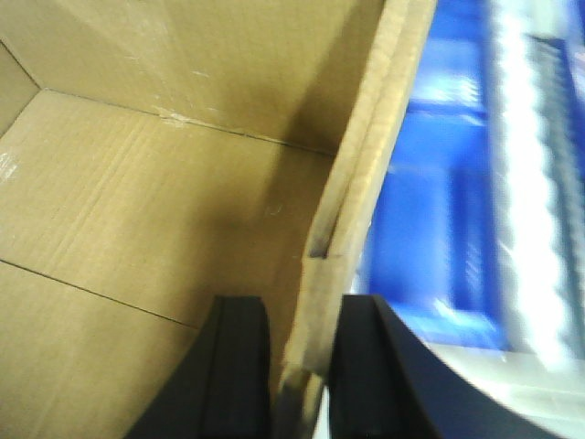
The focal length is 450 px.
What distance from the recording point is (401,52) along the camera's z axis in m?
0.137

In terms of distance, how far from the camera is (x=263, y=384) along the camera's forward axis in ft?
0.293

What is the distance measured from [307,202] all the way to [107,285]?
0.150 metres

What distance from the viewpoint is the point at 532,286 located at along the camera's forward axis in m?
0.306

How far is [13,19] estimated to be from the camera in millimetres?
311

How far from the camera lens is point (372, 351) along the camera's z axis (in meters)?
0.093

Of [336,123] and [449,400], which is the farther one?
[336,123]

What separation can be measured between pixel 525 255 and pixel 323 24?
208 millimetres

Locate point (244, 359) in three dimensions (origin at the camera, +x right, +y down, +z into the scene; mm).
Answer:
(-9, 30, 88)

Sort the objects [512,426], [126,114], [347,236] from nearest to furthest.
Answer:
1. [512,426]
2. [347,236]
3. [126,114]

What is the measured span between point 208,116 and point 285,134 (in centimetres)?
6.5

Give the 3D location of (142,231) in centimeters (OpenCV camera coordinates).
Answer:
(-10.6, 1.9, 32.4)

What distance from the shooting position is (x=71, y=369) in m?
0.287

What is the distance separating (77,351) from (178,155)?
15.1 centimetres

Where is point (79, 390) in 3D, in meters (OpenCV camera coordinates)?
(-0.130, 0.114, 0.280)

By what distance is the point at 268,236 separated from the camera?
0.315m

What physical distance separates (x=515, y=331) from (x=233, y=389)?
266mm

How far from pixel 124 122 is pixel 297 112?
15.5cm

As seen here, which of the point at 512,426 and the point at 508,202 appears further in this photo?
the point at 508,202

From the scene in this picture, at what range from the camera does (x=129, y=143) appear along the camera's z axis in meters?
0.360

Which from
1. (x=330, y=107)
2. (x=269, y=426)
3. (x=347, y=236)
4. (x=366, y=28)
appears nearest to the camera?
(x=269, y=426)

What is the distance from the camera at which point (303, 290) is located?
10.3 cm
